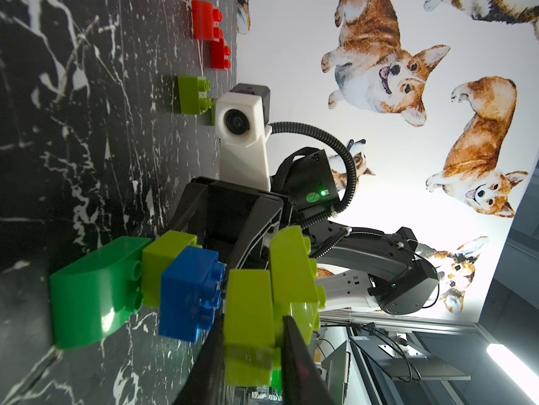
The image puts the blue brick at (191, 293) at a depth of 106 mm.
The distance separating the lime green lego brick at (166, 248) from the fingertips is 61 mm.
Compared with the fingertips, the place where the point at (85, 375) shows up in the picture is lower.
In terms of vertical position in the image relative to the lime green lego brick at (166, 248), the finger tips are further down.
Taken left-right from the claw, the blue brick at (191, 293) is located 29 mm to the left.
